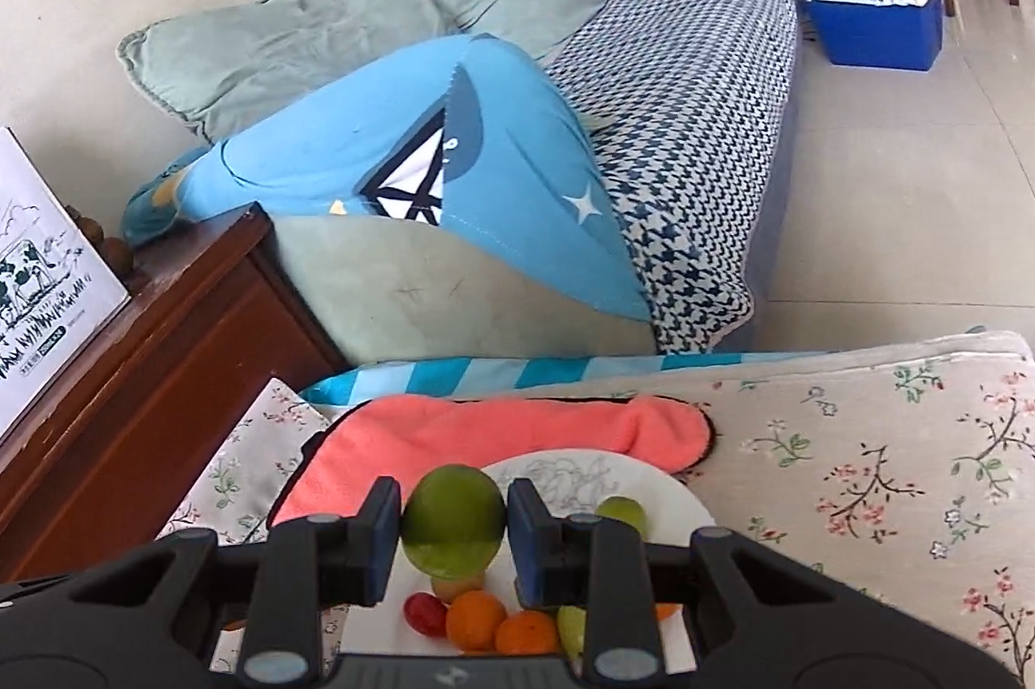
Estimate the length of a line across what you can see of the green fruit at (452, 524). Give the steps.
True size ≈ 2.9 cm
Edges: (431, 576), (477, 468)
Apparent size = √((477 - 431)² + (576 - 468)²) = 117 px
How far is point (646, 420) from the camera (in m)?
0.320
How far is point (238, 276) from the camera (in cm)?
51.4
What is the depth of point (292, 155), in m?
0.436
